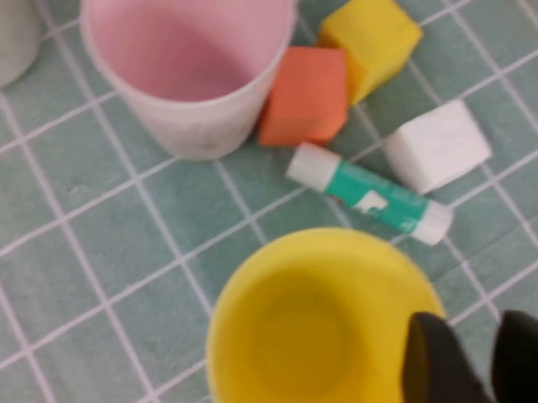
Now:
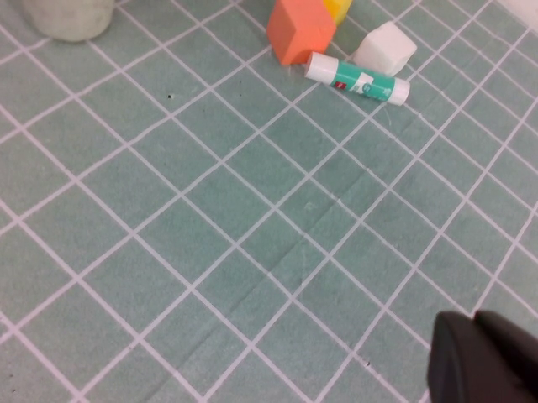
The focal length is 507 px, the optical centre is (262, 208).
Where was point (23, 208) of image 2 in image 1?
out of view
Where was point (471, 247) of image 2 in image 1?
out of view
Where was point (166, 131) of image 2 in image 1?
[46, 244]
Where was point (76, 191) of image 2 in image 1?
out of view
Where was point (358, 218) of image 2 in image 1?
out of view
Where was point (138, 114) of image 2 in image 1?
[17, 213]
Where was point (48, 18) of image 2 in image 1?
out of view
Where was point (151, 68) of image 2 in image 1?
[62, 140]
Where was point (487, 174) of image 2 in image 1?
out of view
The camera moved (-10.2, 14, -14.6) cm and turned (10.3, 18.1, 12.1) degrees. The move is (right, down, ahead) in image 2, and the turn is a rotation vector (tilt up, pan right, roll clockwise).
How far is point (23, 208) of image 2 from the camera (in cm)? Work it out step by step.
In image 1: out of view, so can't triangulate
Estimated depth ~ 29.4 cm
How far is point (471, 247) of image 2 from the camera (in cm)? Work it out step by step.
In image 1: out of view, so can't triangulate
Estimated depth ~ 37.3 cm
